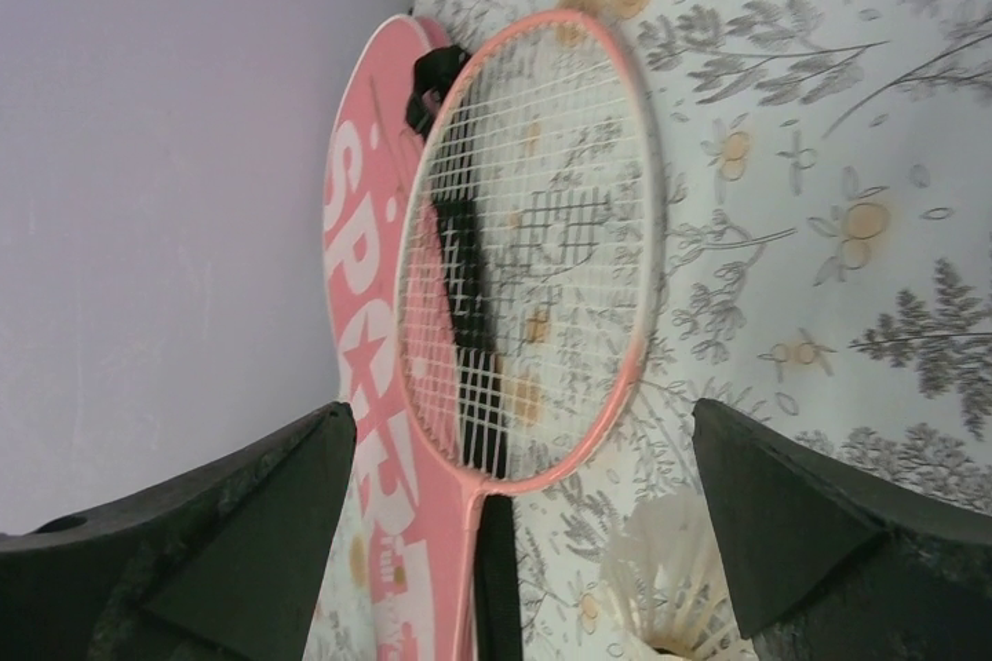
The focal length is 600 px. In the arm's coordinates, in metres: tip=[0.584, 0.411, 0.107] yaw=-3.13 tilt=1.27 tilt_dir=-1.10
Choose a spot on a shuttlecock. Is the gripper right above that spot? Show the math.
Shuttlecock: at (664, 598)
Spot straight below the gripper: (757, 414)
Error right in the image: about -0.046 m
Error up in the image: about -0.070 m
Image right, in the arm's axes = (cos(yaw), sin(yaw)) = (cos(-3.13), sin(-3.13)) = (-1.000, -0.012)
Image up, in the arm's axes = (-sin(yaw), cos(yaw)) = (0.012, -1.000)
Move = error right * image right + error up * image up = -0.046 * (-1.000, -0.012) + (-0.070) * (0.012, -1.000) = (0.045, 0.071) m
New position = tip + move = (0.584, 0.411) + (0.045, 0.071) = (0.629, 0.482) m
Distance to move = sqrt(0.045^2 + 0.071^2) = 0.084 m
Lined up (within 0.02 m)? 0.084 >= 0.02, so no
